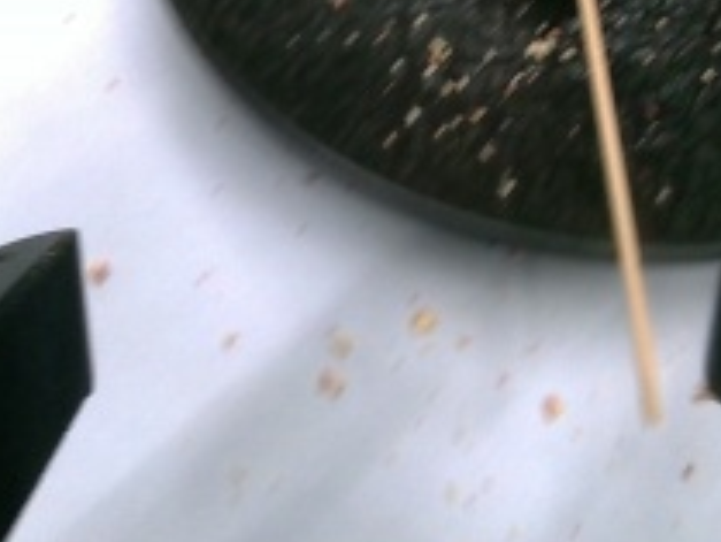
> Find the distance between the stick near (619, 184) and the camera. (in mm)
Around 145 mm.
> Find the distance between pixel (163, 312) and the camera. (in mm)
Around 154 mm.
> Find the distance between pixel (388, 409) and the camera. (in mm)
Around 149 mm.
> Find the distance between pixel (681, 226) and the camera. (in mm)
Around 141 mm.
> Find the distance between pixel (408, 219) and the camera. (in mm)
Around 163 mm.
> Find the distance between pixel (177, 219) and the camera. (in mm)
Around 161 mm.
